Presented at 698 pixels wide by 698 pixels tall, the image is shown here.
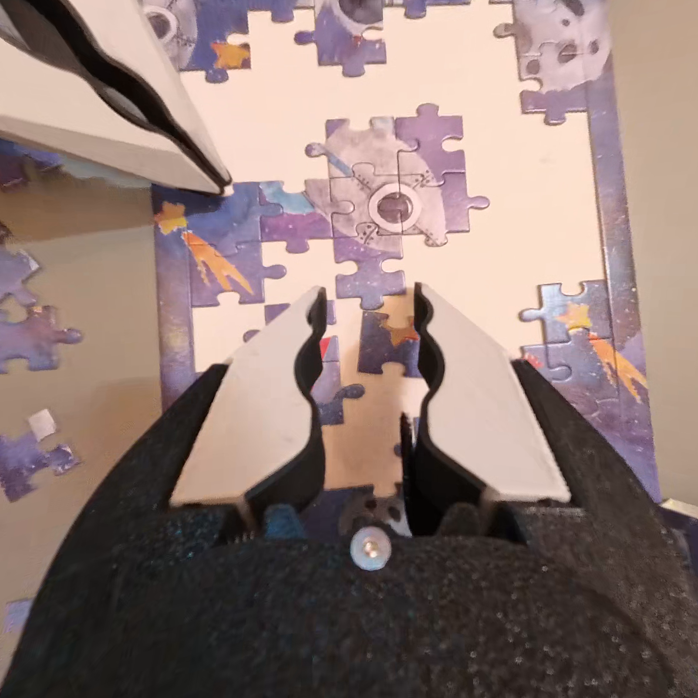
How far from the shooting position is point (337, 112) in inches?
6.06

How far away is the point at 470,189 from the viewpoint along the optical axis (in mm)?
153

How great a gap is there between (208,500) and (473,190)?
0.16 m

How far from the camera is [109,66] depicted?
0.11 m

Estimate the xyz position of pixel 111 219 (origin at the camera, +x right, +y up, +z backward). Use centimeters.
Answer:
(-10.3, 5.8, -15.8)

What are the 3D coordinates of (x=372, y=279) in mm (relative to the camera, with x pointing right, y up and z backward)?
(11, 32, -155)

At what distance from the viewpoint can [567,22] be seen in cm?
14.8

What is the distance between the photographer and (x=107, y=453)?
0.16 metres

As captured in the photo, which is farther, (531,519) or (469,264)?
(469,264)

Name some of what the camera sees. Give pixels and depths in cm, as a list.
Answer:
- orange star (403, 335): 15.5 cm
- board (219, 333): 15.8 cm

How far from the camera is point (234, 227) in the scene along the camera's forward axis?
15.7cm

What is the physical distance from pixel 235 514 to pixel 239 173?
5.70 inches

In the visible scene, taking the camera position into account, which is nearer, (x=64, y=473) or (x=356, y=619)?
(x=356, y=619)

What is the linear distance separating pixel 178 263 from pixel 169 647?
0.14m

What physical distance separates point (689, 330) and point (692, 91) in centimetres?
11.6

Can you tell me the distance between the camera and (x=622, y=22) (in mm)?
147

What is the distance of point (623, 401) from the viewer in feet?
0.50
